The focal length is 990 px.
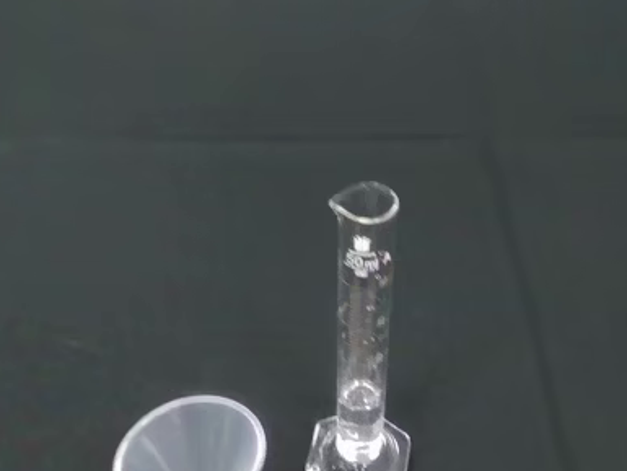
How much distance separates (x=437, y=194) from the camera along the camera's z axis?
0.74 meters

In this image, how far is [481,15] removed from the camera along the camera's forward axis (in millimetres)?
927

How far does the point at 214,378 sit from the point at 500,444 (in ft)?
0.58

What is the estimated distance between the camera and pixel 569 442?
22.98 inches

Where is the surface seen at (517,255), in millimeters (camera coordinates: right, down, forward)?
(143, 14, 694)

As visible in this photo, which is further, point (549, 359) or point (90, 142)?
point (90, 142)

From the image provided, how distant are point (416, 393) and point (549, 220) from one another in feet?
0.62

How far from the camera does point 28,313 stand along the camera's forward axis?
0.66 meters

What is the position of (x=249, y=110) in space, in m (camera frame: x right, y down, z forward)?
(-0.052, -0.104, 0.819)

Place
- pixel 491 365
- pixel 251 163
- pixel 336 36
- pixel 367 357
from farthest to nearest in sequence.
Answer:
pixel 336 36 → pixel 251 163 → pixel 491 365 → pixel 367 357

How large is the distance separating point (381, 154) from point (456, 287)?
15.0 cm

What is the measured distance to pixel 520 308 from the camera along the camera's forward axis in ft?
2.16

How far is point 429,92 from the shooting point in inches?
32.90

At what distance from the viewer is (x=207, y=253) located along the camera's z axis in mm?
698

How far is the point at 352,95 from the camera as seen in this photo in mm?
834

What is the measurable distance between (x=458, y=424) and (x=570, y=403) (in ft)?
0.23

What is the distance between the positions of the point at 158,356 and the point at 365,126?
27.3 cm

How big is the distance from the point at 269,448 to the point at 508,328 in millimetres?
176

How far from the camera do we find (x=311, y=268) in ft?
2.25

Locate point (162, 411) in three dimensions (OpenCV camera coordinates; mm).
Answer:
(-67, 78, 451)

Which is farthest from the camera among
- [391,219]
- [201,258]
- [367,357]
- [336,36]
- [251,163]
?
[336,36]

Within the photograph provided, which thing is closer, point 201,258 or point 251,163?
point 201,258

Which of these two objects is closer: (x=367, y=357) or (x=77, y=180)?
(x=367, y=357)
